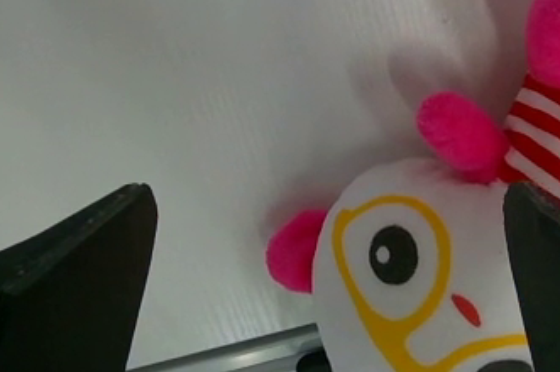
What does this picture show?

A white and pink plush toy with yellow glasses lies on a pale surface, with dark gripper fingers at the left and right edges.

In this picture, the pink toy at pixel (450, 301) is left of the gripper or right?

Right

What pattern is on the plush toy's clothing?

Red and white stripes

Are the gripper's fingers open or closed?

Open

